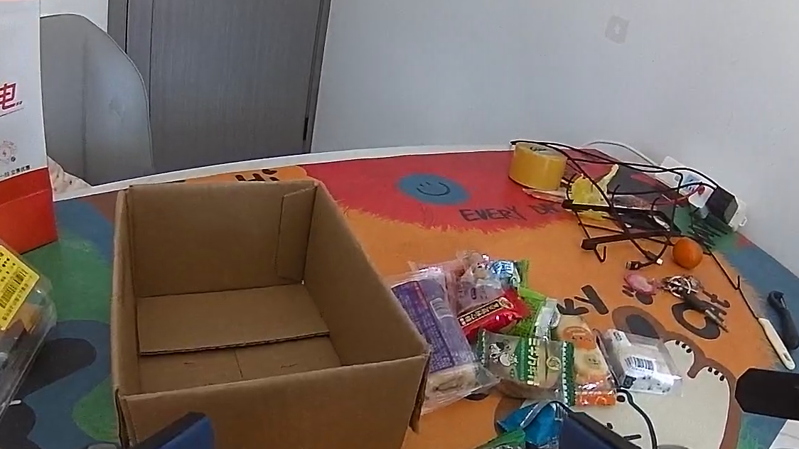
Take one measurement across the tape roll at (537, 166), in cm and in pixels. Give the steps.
Actual size ≈ 7.7 cm
Opposite edges: (511, 160), (563, 173)
Size in pixels = √((563 − 511)² + (173 − 160)²) = 54 px
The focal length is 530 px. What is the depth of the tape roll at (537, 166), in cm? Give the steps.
Depth = focal length × actual size / size in pixels = 530 × 7.7 / 54 = 75.6 cm
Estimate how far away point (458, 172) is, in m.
0.729
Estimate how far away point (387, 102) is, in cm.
171.5
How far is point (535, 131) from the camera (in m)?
1.211
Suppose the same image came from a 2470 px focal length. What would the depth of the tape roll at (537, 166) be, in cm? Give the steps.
Depth = focal length × actual size / size in pixels = 2470 × 7.7 / 54 = 352.2 cm
